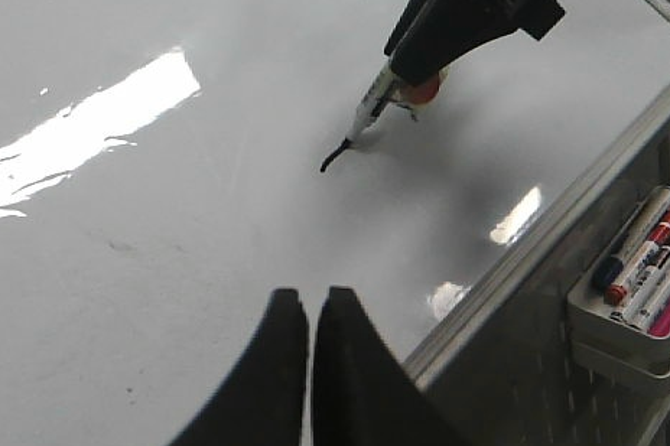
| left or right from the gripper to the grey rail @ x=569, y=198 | Right. |
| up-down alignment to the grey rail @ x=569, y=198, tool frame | 14 cm down. |
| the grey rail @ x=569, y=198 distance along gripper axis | 34 cm. |
